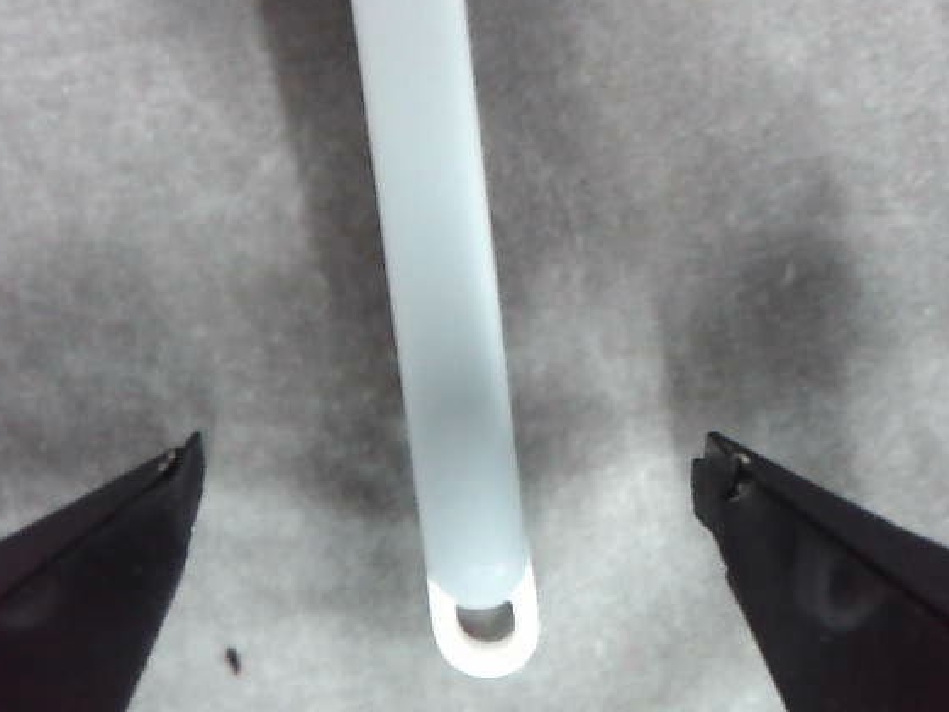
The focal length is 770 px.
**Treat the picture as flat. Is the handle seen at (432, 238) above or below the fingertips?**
In the picture, the handle seen at (432, 238) is above the fingertips.

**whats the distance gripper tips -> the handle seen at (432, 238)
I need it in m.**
The gap is 0.039m.

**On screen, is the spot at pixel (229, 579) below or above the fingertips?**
In the image, the spot at pixel (229, 579) is below the fingertips.

